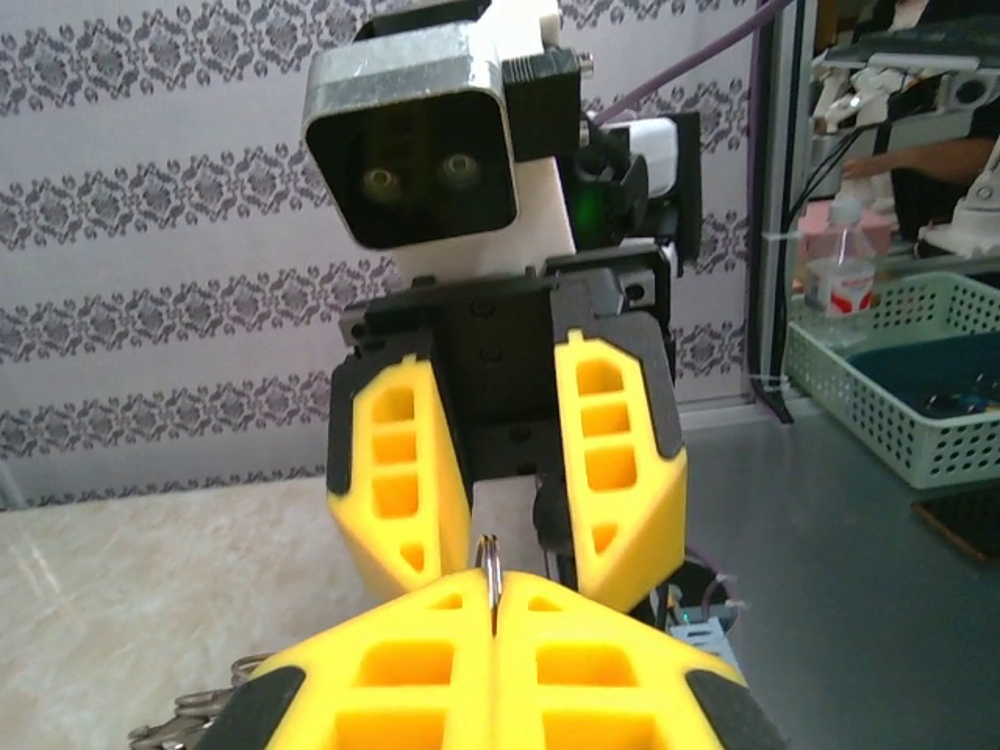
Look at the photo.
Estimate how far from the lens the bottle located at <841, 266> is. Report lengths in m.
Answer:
0.670
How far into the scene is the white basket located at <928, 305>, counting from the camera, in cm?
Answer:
82.5
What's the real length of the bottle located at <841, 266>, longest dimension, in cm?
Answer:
16.9
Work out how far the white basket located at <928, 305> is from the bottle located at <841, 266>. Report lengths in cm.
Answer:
26.2
